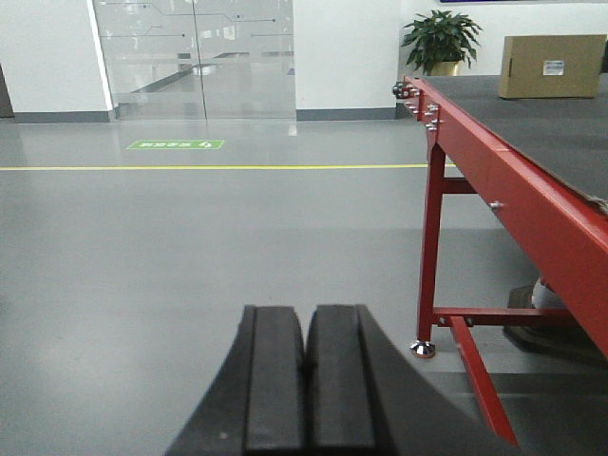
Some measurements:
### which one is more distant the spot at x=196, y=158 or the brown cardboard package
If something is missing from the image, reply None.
the spot at x=196, y=158

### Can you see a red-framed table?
yes

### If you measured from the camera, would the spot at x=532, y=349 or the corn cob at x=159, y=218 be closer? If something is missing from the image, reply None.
None

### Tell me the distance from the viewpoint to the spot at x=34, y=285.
about 1.84 m

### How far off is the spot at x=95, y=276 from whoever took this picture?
about 1.89 m

